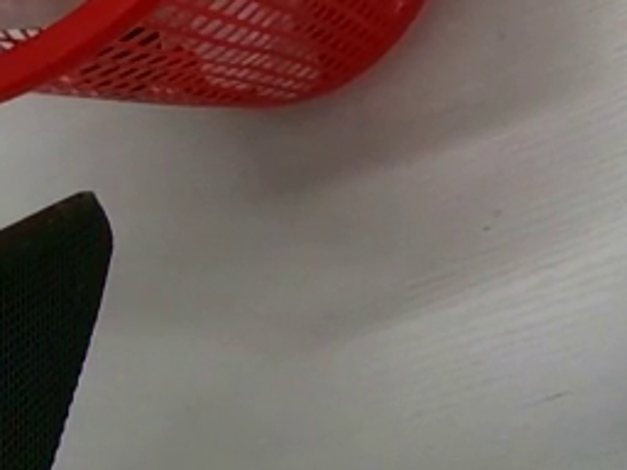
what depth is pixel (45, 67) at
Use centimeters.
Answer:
I'd say 25.4 cm.
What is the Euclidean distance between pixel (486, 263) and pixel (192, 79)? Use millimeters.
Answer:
~156 mm
